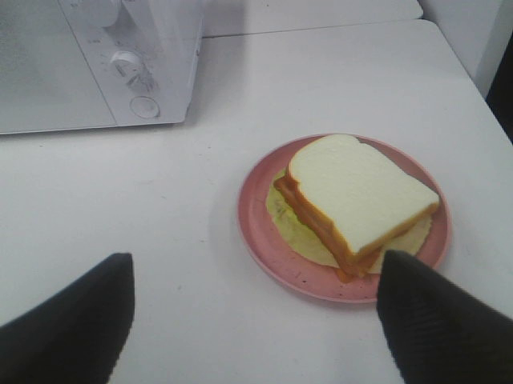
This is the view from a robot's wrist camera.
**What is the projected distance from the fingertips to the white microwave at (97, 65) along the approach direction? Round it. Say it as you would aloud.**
thirty-nine centimetres

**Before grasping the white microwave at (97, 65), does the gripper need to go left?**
yes

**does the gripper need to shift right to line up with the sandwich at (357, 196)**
yes

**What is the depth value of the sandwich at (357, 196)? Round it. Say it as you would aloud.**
thirty-eight centimetres

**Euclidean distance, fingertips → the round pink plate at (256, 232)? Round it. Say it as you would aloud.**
thirty-one centimetres

